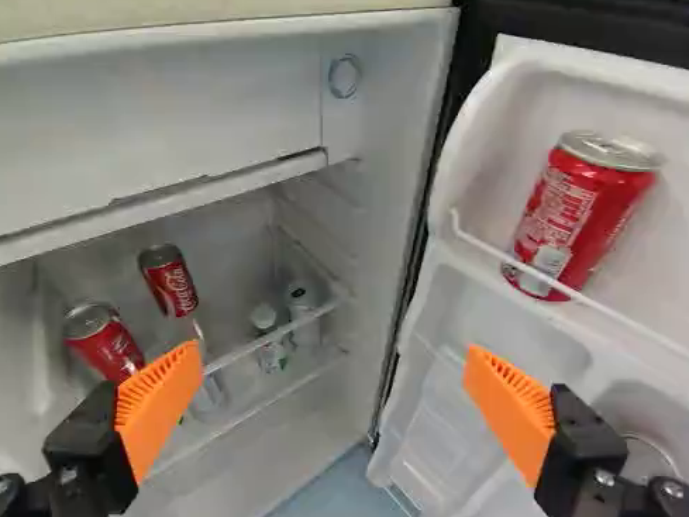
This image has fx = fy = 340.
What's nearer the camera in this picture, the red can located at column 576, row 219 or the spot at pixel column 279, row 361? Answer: That's the red can located at column 576, row 219.
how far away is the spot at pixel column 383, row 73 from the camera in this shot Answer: Its depth is about 0.327 metres.
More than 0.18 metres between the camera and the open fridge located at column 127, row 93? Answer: yes
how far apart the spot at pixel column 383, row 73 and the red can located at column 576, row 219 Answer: Roughly 0.221 metres in a straight line.
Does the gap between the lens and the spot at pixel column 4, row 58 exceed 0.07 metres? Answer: yes
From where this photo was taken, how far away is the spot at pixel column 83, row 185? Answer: Somewhere near 0.245 metres.
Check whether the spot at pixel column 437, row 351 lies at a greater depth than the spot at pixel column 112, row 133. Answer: yes
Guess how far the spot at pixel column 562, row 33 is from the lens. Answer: Somewhere near 0.214 metres.
